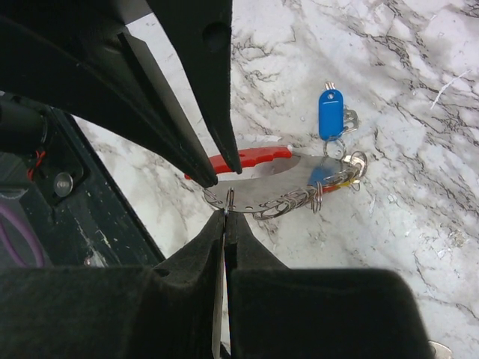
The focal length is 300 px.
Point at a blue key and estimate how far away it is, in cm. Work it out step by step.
Position in the image: (331, 105)
Edges: (319, 111), (343, 111)
Apparent size = 343 - 319 = 24 px
True size ~ 2.1 cm
Depth = focal length * true size / apparent size = 300 * 2.1 / 24 = 26.2 cm
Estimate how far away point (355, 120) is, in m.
0.27
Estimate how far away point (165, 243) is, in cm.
31.8
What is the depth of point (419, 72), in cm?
25.4
